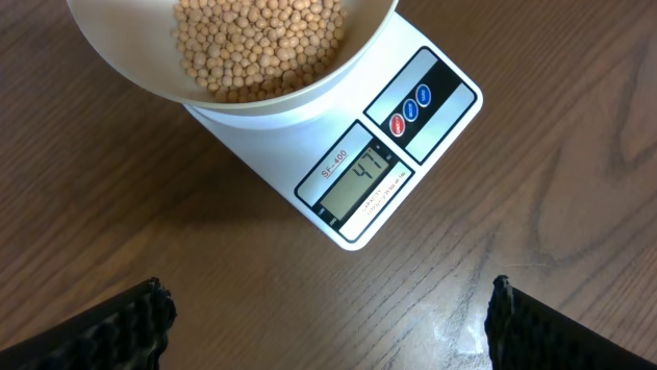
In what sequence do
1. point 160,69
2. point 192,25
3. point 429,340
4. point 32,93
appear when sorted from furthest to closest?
point 32,93
point 429,340
point 192,25
point 160,69

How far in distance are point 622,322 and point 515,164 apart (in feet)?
0.45

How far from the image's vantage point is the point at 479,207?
0.25 meters

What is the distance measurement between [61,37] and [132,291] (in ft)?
0.93

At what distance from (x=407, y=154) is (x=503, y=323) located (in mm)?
162

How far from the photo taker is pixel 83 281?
0.812 feet

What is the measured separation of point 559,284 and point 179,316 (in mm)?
279

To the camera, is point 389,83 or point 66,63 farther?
point 66,63

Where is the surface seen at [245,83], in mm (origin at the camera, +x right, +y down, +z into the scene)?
(-52, -63, 212)

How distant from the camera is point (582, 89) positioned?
26.0 cm

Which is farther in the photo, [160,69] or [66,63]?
[66,63]

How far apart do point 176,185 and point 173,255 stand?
0.05 m

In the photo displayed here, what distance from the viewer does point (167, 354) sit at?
0.24 meters

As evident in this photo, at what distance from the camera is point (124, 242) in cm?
25.0

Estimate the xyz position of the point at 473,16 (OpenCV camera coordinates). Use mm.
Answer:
(116, -135, 267)

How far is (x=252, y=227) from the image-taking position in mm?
251

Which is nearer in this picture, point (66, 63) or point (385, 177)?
point (385, 177)

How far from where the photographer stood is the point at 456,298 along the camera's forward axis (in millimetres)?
245

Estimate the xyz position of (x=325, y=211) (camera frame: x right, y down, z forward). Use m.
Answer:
(-0.002, 0.018, 0.234)

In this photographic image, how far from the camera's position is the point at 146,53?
0.19 metres

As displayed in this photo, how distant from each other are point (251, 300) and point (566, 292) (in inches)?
9.13

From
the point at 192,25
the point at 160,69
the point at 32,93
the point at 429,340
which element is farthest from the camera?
the point at 32,93

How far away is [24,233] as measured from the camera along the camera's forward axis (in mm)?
251
